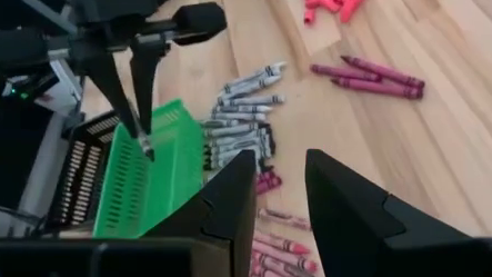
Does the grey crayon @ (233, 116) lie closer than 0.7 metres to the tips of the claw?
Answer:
Yes
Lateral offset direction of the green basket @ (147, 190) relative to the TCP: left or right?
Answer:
Left
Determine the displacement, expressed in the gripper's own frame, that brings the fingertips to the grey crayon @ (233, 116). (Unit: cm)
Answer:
Left by 2.9 centimetres, down by 11.0 centimetres, forward by 29.3 centimetres
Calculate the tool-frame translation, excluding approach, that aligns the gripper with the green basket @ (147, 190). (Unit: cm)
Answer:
Left by 13.7 centimetres, down by 20.6 centimetres
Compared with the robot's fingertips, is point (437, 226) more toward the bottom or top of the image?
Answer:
Bottom
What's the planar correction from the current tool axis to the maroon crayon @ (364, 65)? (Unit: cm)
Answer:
Right by 10.4 centimetres, down by 3.7 centimetres
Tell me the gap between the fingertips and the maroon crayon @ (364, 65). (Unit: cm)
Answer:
About 27.4 centimetres
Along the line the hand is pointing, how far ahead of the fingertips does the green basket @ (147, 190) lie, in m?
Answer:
About 0.283 metres
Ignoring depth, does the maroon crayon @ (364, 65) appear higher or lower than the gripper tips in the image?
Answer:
Higher
